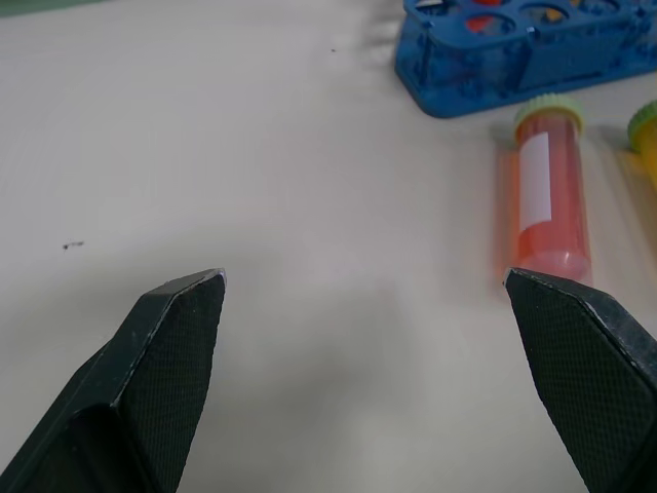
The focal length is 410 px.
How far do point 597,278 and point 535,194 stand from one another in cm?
4.5

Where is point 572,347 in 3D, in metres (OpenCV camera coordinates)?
(0.044, 0.018, 0.074)

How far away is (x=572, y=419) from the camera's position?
7.4 cm

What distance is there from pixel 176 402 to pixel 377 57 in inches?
11.21

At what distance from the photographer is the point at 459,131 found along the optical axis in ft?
0.792

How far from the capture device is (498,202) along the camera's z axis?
0.669ft

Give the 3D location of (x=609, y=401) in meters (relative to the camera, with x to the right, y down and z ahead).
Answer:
(0.045, 0.024, 0.064)

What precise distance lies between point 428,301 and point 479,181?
8.3cm

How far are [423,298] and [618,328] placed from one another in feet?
0.339

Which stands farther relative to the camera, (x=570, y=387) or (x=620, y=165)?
(x=620, y=165)

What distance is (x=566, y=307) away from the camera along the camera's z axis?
2.97 inches

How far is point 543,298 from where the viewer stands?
3.29 inches

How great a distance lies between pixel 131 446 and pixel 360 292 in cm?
11.9

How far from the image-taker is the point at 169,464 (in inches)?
2.63

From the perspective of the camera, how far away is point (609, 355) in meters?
0.064

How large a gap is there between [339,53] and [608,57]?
177mm

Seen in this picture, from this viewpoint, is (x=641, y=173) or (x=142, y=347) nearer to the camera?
(x=142, y=347)

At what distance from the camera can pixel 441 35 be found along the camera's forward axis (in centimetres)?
22.4

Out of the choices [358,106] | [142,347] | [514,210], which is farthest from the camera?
[358,106]

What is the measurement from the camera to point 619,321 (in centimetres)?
6.7

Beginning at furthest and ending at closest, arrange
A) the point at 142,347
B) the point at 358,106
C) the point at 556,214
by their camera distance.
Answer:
the point at 358,106, the point at 556,214, the point at 142,347

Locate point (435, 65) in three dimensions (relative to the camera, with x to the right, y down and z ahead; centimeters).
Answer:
(6.2, -10.6, 23.5)

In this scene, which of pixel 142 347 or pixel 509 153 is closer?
pixel 142 347
